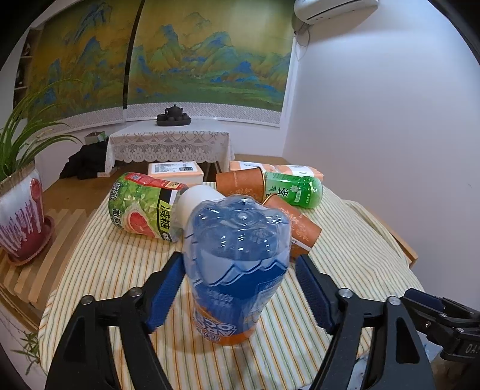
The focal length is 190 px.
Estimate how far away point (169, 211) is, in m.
0.201
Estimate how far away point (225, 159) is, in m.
1.019
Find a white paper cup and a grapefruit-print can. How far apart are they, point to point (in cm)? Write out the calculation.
White paper cup: pixel (200, 193), depth: about 23.1 cm
Grapefruit-print can: pixel (142, 202), depth: about 20.0 cm
Offset in the image plane: about 6.8 cm
Depth offset = 23.1 - 20.0 = 3.1 cm
Straight-line distance = sqrt(offset in the image plane^2 + depth offset^2) = sqrt(6.8^2 + 3.1^2) = 7.5 cm
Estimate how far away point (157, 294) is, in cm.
7.1
